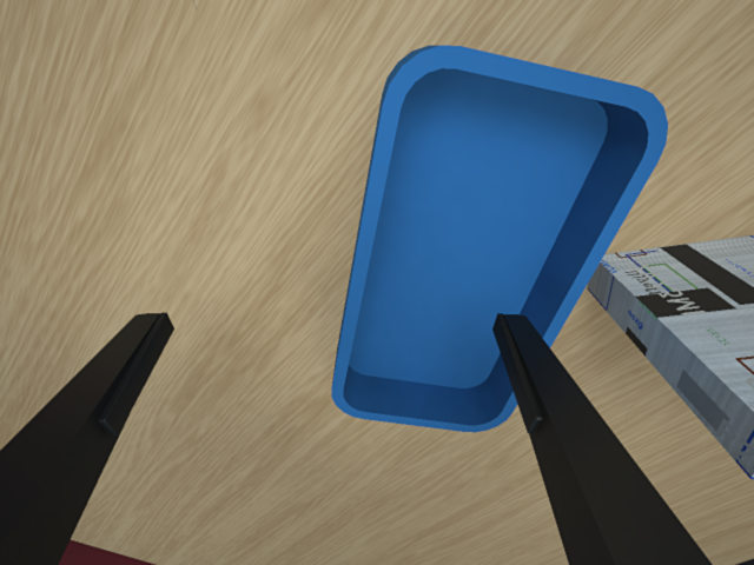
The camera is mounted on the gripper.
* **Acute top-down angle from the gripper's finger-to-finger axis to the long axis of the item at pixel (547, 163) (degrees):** 80
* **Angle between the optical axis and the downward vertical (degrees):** 32
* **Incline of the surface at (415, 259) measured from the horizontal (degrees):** 0
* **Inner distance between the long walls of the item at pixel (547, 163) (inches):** 2.9
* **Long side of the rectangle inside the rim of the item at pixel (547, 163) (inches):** 5.6
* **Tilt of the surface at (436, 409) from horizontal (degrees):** 90
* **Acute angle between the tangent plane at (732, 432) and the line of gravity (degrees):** 0
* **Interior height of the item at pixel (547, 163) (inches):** 0.9
